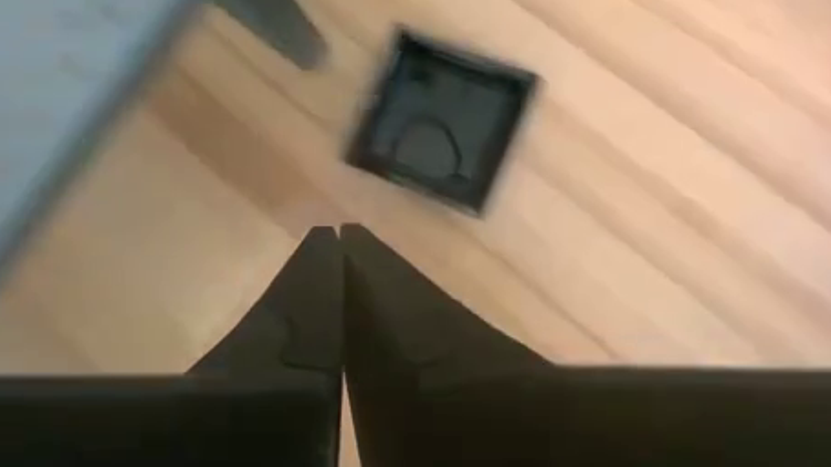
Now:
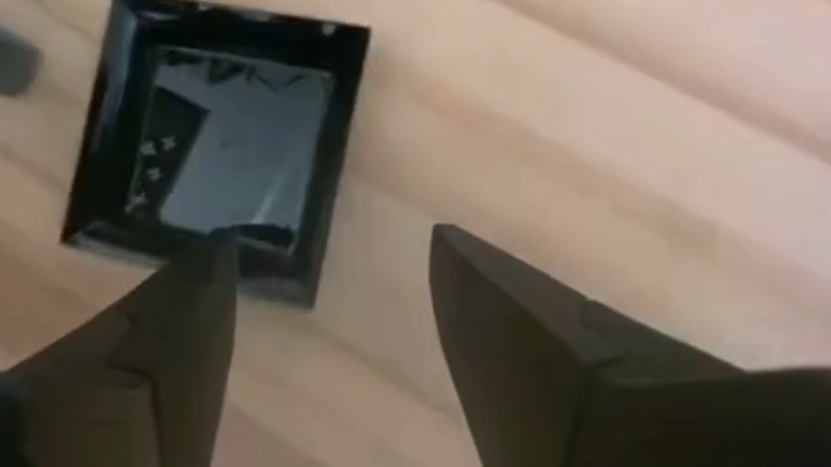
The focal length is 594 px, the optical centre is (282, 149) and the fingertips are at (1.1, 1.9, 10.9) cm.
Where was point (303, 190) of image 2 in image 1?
[478, 158]
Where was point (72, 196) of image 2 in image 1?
[347, 141]
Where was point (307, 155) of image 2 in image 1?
[485, 139]
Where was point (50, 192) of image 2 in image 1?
[326, 134]
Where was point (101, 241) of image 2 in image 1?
[358, 168]
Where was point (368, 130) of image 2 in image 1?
[523, 131]
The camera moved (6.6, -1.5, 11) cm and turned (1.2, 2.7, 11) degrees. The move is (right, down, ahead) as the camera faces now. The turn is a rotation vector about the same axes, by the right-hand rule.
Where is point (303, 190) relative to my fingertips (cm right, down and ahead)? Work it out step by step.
Same point in image 1: (478, 158)
Lens distortion: small
With the camera's turn undone = (478, 158) rotated by (-1.2, -2.7, -11) degrees = (447, 136)
Shift in x = 447 - 303 = 144 px
Pixels from centre = 447 - 282 = 165 px
Depth = (focal length * move right - pixels from centre * move ahead) / shift = (594 * 6.6 - 165 * 11) / 144 = (3920.4 - 1815) / 144 = 2105.4 / 144 = 14.6 cm
Right of the camera = (x - centre x) * depth / focal length = (303 - 282) * 14.6 / 594 = 0.5 cm
Down from the camera = (y - centre y) * depth / focal length = (190 - 149) * 14.6 / 594 = 1.0 cm
Offset = (right, down, depth) - fingertips = (0.5, 1.0, 14.6) - (1.1, 1.9, 10.9) = (-0.6, -0.9, 3.7) cm
Between the fingers? no
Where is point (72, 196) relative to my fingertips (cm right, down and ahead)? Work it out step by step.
Same point in image 1: (347, 141)
Lens distortion: small
With the camera's turn undone = (347, 141) rotated by (-1.2, -2.7, -11) degrees = (317, 144)
Shift in x = 317 - 72 = 245 px
Pixels from centre = 317 - 282 = 35 px
Depth = (focal length * move right - pixels from centre * move ahead) / shift = (594 * 6.6 - 35 * 11) / 245 = (3920.4 - 385) / 245 = 3535.4 / 245 = 14.4 cm
Right of the camera = (x - centre x) * depth / focal length = (72 - 282) * 14.4 / 594 = -5.1 cm
Down from the camera = (y - centre y) * depth / focal length = (196 - 149) * 14.4 / 594 = 1.1 cm
Offset = (right, down, depth) - fingertips = (-5.1, 1.1, 14.4) - (1.1, 1.9, 10.9) = (-6.2, -0.8, 3.5) cm
Between the fingers? no
